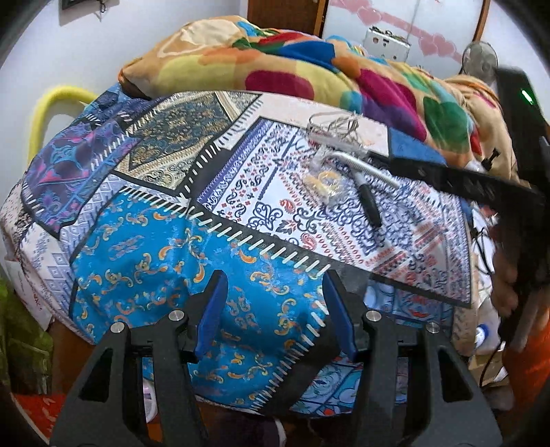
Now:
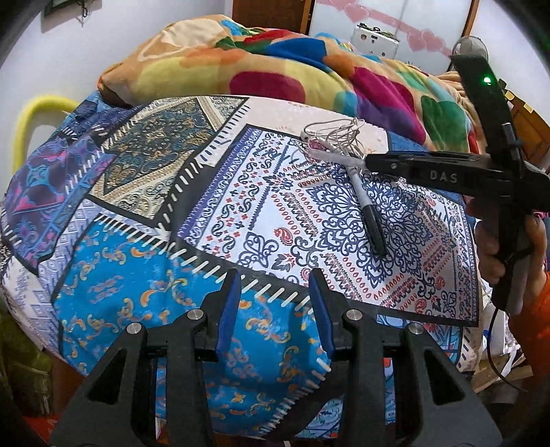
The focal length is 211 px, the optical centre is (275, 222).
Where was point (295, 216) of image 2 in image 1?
[298, 191]
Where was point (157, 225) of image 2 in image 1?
[178, 194]
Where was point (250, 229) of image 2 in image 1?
[259, 199]
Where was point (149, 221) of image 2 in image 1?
[171, 191]
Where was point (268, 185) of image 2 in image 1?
[276, 165]
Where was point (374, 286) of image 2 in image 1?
[366, 254]
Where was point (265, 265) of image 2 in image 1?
[271, 228]
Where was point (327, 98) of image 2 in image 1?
[334, 97]
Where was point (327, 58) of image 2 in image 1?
[335, 60]
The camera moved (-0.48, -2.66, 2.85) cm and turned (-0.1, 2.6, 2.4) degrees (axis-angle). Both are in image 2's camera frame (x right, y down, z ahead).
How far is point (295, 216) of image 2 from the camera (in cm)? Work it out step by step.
In image 1: (298, 191)
Lens distortion: small
Corrected for the turn = (298, 191) rotated by (0.1, -2.6, -2.4) degrees = (287, 190)
Parallax in y = 190 - 216 = -26 px
Pixels from centre = 190 - 222 = -32 px
Depth = (focal length · move down - pixels from centre · move ahead) / parallax = (211 · (-2.66) - (-32) · 2.85) / (-26) = (-561.26 - (-91.2)) / (-26) = -470.06 / (-26) = 18.1 cm
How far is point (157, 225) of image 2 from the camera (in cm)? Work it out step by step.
In image 1: (178, 194)
Lens distortion: too large to triangulate
Depth by eye ≈ 16.4 cm
